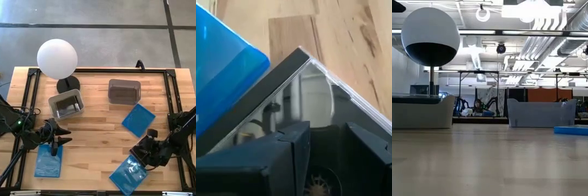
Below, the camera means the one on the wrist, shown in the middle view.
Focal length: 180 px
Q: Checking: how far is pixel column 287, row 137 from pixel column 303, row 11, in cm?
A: 12.4 cm.
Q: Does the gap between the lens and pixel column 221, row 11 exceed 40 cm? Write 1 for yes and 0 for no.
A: 0
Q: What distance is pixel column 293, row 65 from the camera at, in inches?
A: 5.2 in.
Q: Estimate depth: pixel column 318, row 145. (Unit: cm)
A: 11.5 cm.
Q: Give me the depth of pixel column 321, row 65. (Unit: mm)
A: 131 mm.
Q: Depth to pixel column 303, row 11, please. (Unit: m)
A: 0.157 m.
